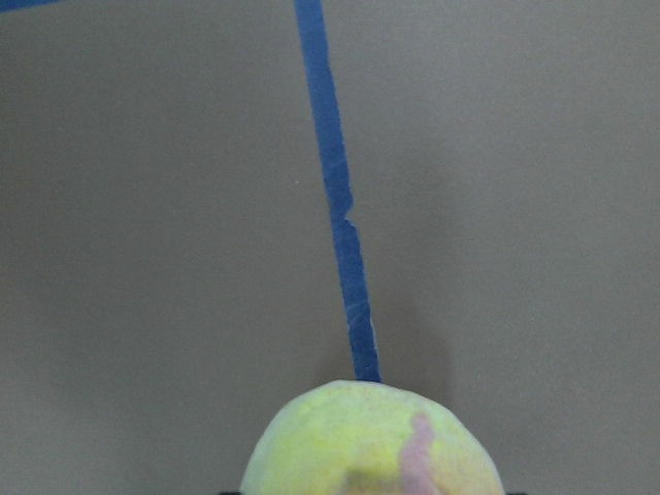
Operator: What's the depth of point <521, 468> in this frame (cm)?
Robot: 19 cm from the camera.
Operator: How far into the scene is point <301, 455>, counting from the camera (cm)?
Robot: 15 cm, roughly.
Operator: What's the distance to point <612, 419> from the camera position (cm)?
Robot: Around 19 cm.
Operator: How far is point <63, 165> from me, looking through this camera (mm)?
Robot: It's 185 mm away.
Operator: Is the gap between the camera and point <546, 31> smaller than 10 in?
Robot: yes
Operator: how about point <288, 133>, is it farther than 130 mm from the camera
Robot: yes
